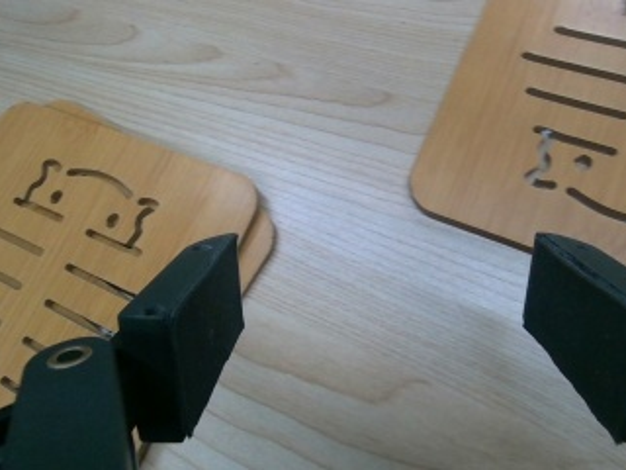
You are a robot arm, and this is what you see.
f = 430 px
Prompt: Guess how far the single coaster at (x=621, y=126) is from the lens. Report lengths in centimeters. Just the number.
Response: 14.1

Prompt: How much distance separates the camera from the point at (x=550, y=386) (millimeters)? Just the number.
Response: 123

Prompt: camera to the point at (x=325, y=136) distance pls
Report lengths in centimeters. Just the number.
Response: 17.0

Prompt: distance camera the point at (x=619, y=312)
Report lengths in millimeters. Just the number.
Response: 66

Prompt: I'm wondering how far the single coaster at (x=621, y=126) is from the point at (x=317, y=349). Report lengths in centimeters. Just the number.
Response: 13.2

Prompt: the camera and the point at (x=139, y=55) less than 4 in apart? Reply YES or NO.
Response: NO.

